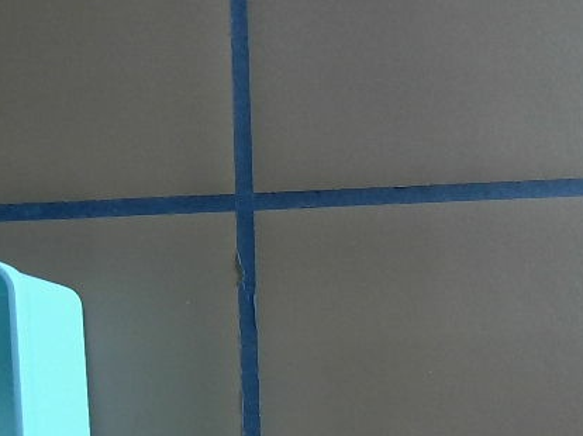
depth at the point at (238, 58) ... 0.383 m
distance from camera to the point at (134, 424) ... 0.359 m
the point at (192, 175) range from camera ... 0.375 m
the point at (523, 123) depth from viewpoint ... 0.373 m
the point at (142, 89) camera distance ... 0.383 m
